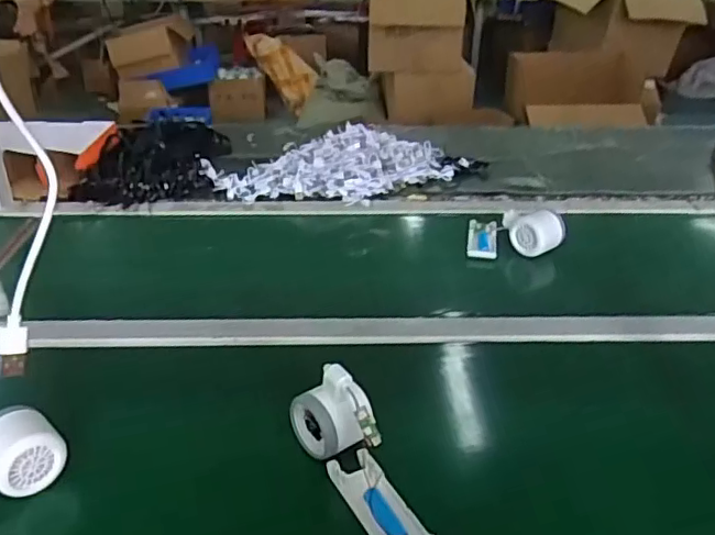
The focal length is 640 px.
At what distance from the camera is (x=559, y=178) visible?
1.329m

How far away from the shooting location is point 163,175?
3.551 feet

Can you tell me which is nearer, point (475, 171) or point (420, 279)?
point (420, 279)

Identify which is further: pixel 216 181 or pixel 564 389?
pixel 216 181

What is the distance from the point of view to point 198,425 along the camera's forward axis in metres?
0.605

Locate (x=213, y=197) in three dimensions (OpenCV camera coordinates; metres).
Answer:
(-0.238, -0.117, 1.045)

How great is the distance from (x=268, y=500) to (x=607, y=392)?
0.358m

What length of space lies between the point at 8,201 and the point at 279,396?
630 mm

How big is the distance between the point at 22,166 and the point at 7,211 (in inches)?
3.78

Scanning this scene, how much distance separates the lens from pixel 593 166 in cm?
130.1

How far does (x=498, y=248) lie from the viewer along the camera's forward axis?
0.919 metres

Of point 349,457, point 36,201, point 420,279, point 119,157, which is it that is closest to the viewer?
point 349,457

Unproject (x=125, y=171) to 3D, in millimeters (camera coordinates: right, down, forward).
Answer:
(-398, -165, 1078)

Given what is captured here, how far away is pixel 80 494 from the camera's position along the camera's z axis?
54.9cm

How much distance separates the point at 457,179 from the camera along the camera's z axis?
113.9cm

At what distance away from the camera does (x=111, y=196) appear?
3.323 ft

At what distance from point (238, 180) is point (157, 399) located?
545 mm

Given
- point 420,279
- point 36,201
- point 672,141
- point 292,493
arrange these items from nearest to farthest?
point 292,493 → point 420,279 → point 36,201 → point 672,141

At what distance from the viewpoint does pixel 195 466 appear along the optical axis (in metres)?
0.592

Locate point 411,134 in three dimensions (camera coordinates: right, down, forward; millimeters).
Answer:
(111, -274, 1318)

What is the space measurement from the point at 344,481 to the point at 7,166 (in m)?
0.822

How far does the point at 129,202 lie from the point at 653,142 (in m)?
1.026

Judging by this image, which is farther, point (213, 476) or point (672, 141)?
point (672, 141)
